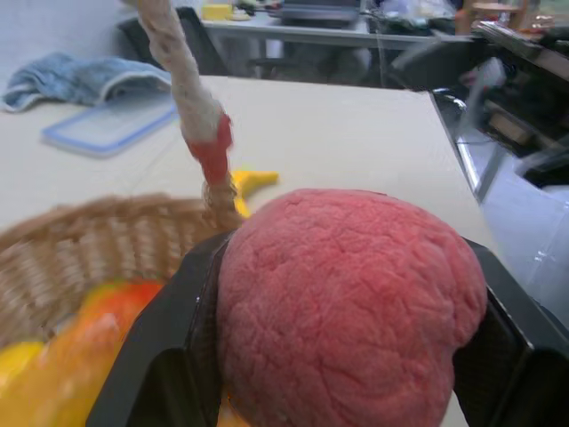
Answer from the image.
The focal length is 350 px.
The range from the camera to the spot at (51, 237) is 0.222 m.
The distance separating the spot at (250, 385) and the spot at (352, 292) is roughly 0.025 m.
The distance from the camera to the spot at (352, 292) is 0.058 m.
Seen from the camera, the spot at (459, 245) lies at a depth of 0.065 m.
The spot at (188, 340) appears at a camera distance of 0.056 m.
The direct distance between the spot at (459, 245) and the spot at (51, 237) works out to 0.240 m.
